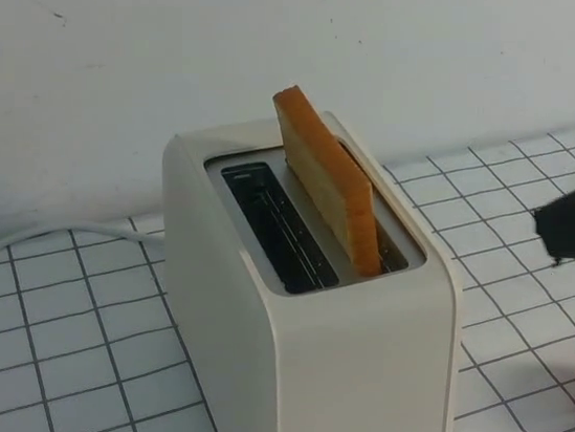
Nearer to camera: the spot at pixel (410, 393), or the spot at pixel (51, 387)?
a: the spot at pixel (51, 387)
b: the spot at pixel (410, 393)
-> b
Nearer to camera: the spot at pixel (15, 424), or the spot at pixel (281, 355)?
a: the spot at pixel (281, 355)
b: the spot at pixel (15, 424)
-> a
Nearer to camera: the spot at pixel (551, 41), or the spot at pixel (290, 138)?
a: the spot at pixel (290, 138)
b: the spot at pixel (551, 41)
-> a
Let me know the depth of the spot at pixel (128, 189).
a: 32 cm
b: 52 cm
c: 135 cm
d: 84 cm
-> d
